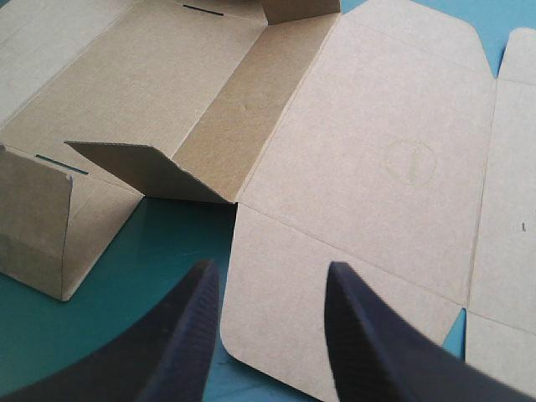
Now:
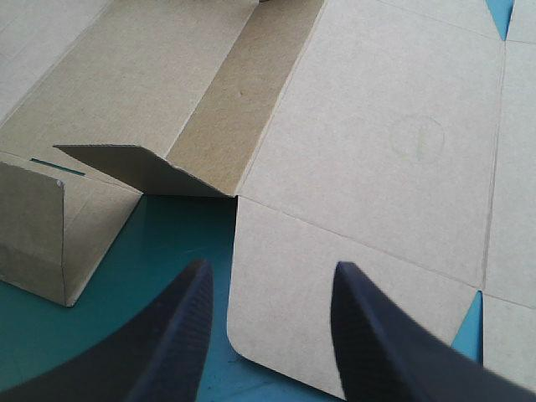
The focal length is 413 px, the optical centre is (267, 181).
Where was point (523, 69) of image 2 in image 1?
[513, 105]
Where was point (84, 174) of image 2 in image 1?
[87, 173]
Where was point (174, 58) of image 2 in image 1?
[183, 70]
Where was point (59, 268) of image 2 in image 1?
[59, 260]
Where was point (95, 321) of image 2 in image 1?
[89, 315]
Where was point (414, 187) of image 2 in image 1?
[406, 206]
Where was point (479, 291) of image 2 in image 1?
[463, 309]
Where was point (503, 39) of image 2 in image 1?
[495, 77]
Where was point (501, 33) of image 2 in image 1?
[493, 71]
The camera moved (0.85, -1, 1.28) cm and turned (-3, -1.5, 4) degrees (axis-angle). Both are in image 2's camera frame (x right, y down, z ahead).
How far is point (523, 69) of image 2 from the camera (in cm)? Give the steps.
In image 1: (513, 105)
Lens distortion: small
Corrected for the turn = (513, 105) rotated by (3, 1.5, -4) degrees = (524, 63)
Disparity in y = 63 - 69 = -6 px, too small to triangulate
Estimated depth ≈ 39.3 cm
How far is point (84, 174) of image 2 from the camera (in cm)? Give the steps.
In image 1: (87, 173)
Lens distortion: small
Corrected for the turn = (87, 173) rotated by (3, 1.5, -4) degrees = (99, 164)
Disparity in x = 99 - 84 = 15 px
Pixels from centre = 99 - 267 = -168 px
Depth = (focal length * move right - pixels from centre * move ahead) / disparity = (413 * 0.85 - (-168) * 1.28) / 15 = (351.05 - (-215.04)) / 15 = 566.09 / 15 = 37.7 cm
